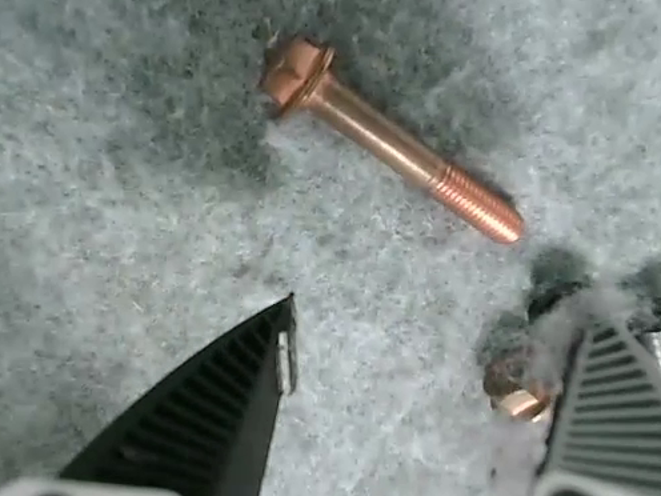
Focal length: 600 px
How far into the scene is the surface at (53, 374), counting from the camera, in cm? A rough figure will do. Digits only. 15
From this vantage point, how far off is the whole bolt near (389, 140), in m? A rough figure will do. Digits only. 0.14
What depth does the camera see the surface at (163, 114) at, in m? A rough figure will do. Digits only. 0.14
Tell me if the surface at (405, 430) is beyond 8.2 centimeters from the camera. yep
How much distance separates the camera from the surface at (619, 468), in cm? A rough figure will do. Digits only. 8
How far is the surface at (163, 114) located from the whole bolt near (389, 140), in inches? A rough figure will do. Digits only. 2
